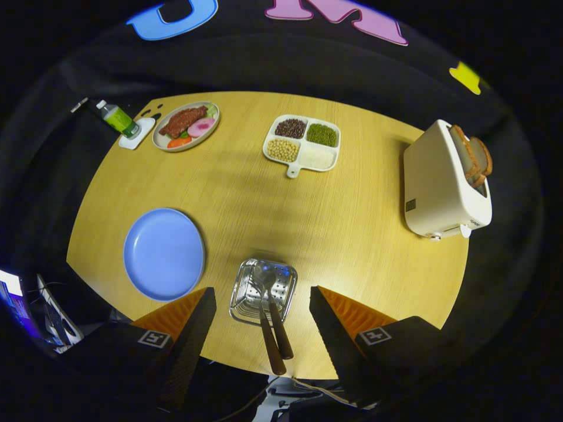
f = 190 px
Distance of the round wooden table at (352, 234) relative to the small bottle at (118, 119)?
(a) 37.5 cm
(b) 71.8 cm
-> (b) 71.8 cm
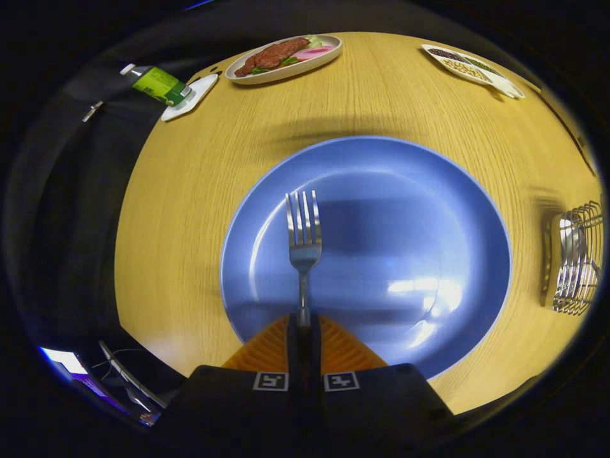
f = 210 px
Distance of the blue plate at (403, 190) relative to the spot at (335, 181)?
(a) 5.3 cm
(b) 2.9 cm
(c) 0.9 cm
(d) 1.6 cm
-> (a) 5.3 cm
